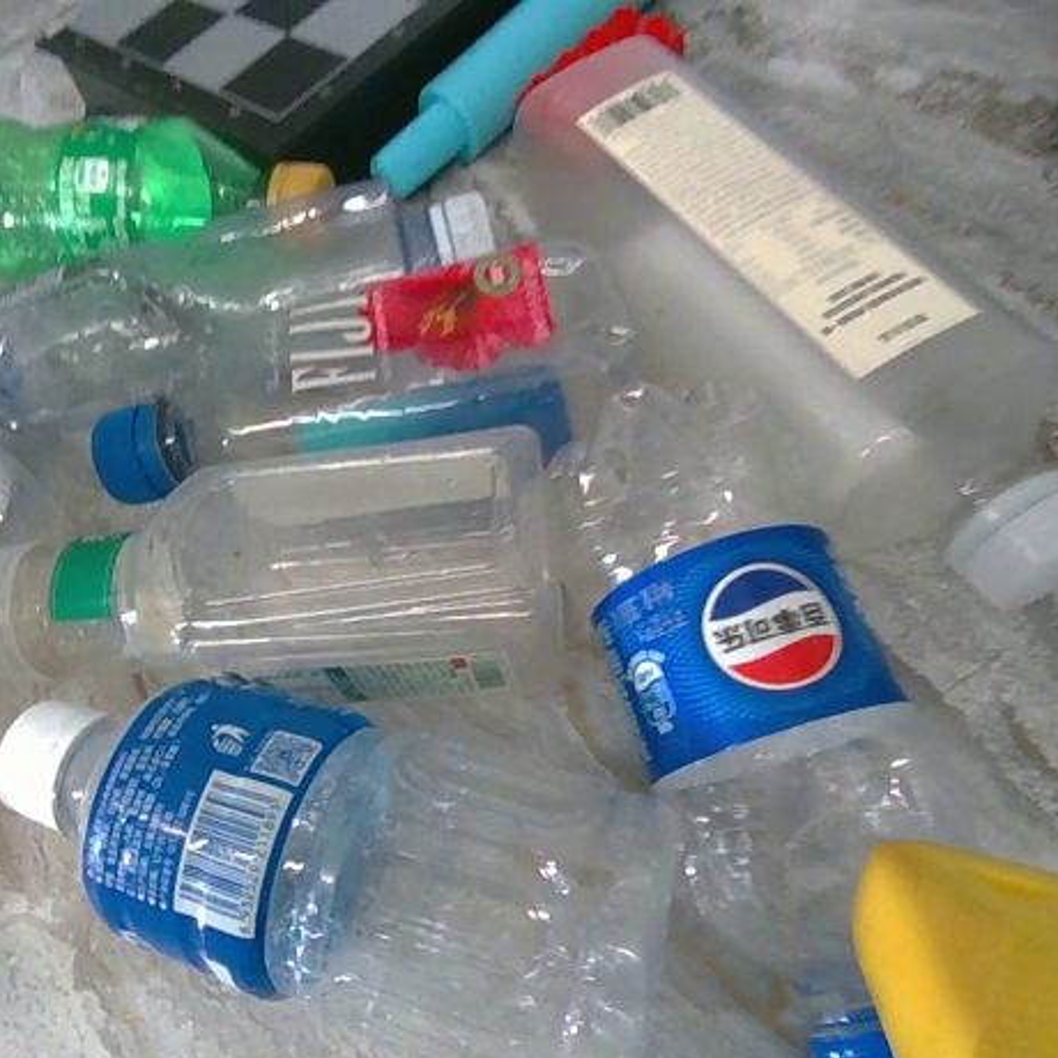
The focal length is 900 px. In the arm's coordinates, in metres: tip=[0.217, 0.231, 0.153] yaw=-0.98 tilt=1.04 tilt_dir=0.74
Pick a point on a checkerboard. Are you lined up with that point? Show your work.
Checkerboard: pixel (272, 74)
Going straight down, the gripper lands at: (524, 990)
Error right in the picture ≈ -0.071 m
Error up in the picture ≈ 0.328 m
Picture right, in the arm's axes = (cos(yaw), sin(yaw)) = (cos(-0.98), sin(-0.98)) = (0.557, -0.830)
Picture up, in the arm's axes = (-sin(yaw), cos(yaw)) = (0.830, 0.557)
Move = error right × picture right + error up × picture up = -0.071 × (0.557, -0.830) + 0.328 × (0.830, 0.557) = (0.233, 0.242) m
Goal = tip + move = (0.217, 0.231) + (0.233, 0.242) = (0.450, 0.473) m
Length of the move = √(0.233² + 0.242²) = 0.336 m
Lined up (within 0.02 m)? 0.336 ≥ 0.02, so no
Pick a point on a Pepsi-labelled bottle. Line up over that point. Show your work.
Pepsi-labelled bottle: pixel (794, 757)
Going straight down, the gripper lands at: (524, 990)
Error right in the picture ≈ 0.054 m
Error up in the picture ≈ 0.038 m
Picture right, in the arm's axes = (cos(yaw), sin(yaw)) = (cos(-0.98), sin(-0.98)) = (0.557, -0.830)
Picture up, in the arm's axes = (-sin(yaw), cos(yaw)) = (0.830, 0.557)
Move = error right × picture right + error up × picture up = 0.054 × (0.557, -0.830) + 0.038 × (0.830, 0.557) = (0.062, -0.024) m
Goal = tip + move = (0.217, 0.231) + (0.062, -0.024) = (0.279, 0.207) m
Length of the move = √(0.062² + (-0.024)²) = 0.066 m
Lined up already (within 0.02 m)? 0.066 ≥ 0.02, so no
